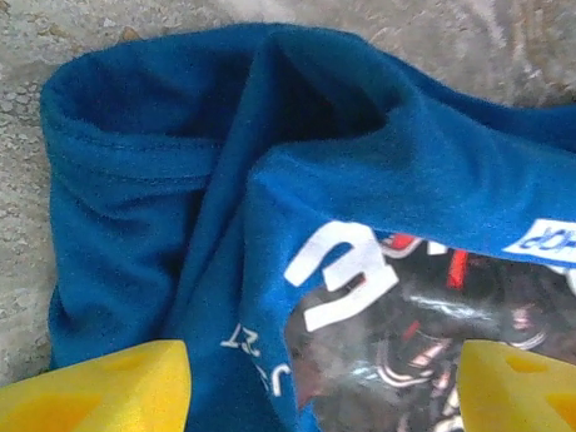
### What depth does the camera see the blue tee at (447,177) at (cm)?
9.9 centimetres.

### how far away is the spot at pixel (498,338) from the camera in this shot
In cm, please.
18.2 centimetres.

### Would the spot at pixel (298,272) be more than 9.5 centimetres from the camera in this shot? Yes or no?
Yes.

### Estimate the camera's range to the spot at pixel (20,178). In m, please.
0.125 metres.

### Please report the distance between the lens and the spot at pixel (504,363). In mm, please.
78 millimetres.

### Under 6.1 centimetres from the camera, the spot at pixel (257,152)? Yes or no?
No.

